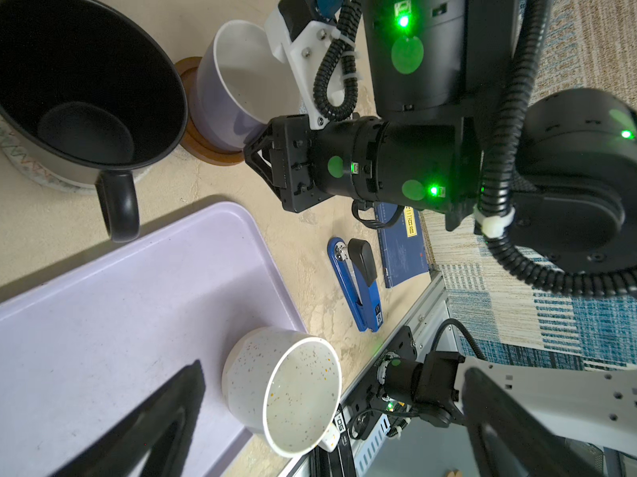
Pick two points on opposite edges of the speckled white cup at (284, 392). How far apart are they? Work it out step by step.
Physical size: about 11.2 cm
Edges: (221, 381), (338, 403)
Apparent size = sqrt((338 - 221)^2 + (403 - 381)^2) = 119 px
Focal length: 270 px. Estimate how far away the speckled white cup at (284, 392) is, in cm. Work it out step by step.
Depth = focal length * physical size / apparent size = 270 * 11.2 / 119 = 25.4 cm
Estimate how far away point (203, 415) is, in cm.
25.8
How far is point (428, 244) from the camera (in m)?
0.671
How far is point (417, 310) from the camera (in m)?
0.570
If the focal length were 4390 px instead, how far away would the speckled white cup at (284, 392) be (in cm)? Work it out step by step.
Depth = focal length * physical size / apparent size = 4390 * 11.2 / 119 = 413.2 cm
